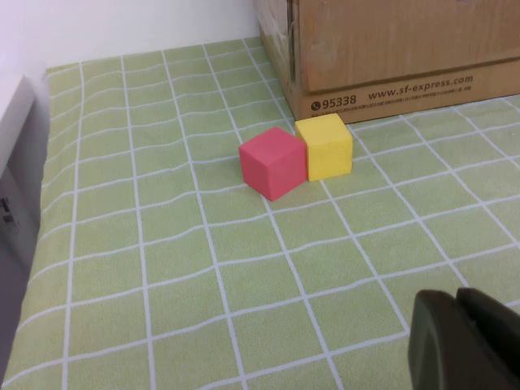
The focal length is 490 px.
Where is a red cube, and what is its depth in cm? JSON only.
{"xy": [273, 158], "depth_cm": 36.1}
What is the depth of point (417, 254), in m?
0.327
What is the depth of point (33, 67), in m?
0.599
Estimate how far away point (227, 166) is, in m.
0.419
